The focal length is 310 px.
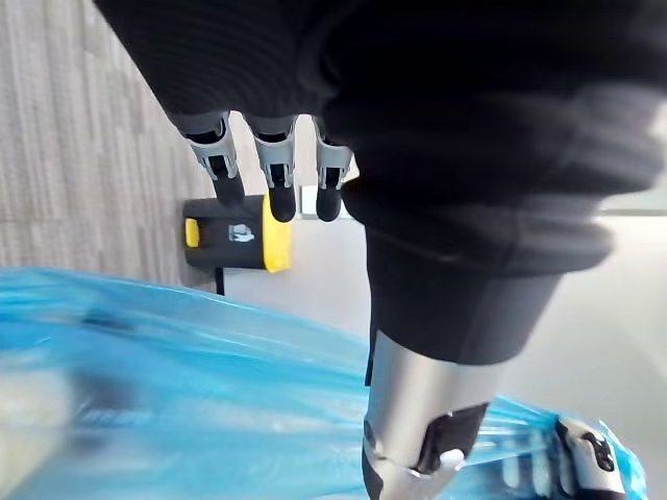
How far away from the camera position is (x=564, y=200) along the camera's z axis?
5.5 cm

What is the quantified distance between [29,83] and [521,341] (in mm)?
1029

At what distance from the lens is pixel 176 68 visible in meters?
0.07

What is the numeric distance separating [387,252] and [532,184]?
29 mm

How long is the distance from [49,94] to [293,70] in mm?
1000

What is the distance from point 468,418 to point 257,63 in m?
0.10

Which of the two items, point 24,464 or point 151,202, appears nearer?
point 24,464

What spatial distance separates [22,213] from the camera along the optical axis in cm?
69.2

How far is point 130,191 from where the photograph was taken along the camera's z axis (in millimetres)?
973

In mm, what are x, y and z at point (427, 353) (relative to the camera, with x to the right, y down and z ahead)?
(20, 22, 74)

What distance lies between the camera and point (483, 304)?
6.4 centimetres

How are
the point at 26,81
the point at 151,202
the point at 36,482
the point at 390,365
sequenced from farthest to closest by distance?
the point at 151,202
the point at 26,81
the point at 36,482
the point at 390,365

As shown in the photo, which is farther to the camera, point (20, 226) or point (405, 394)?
point (20, 226)

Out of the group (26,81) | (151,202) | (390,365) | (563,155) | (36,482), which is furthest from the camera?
(151,202)

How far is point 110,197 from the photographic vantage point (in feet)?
2.98

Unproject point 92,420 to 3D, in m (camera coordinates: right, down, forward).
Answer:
(-0.117, 0.075, 0.147)

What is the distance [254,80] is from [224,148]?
3.02 inches

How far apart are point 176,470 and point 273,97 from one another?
0.17 m

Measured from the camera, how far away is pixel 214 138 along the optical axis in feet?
0.40

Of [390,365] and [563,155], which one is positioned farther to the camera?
[390,365]

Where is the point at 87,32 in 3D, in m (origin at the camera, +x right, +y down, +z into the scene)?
(-0.645, -0.575, 0.788)

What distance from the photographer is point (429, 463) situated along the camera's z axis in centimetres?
9.5

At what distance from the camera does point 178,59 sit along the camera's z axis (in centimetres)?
6.8
